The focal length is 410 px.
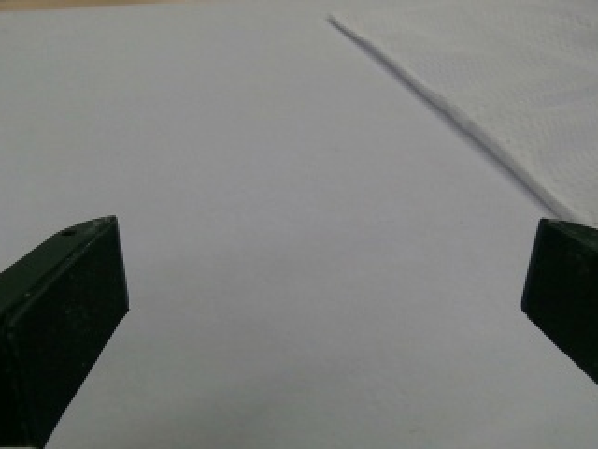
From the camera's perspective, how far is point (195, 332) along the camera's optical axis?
16.4 cm

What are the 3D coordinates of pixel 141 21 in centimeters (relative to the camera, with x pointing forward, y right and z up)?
(36.5, -14.5, 18.7)

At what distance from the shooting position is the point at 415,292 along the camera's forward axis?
0.188 meters

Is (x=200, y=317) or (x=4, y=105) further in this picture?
(x=4, y=105)

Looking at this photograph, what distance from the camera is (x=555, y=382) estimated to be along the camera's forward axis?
0.164 metres

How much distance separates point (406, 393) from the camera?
0.508 feet

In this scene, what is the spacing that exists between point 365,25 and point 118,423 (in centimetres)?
40.0

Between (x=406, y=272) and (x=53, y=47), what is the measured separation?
1.057 ft

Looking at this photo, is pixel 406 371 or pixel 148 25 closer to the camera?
pixel 406 371

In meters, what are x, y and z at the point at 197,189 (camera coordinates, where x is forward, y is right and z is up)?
(0.222, -0.056, 0.019)

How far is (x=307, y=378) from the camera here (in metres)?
0.156

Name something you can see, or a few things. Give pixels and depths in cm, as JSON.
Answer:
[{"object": "bag", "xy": [559, 103], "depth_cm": 32.8}]

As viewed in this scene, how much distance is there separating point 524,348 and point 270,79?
0.246 meters

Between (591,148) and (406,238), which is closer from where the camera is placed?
(406,238)

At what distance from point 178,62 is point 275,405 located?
10.77 inches

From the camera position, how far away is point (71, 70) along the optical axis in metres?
0.296

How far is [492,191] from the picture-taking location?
0.244 metres

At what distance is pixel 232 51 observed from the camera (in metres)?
0.341
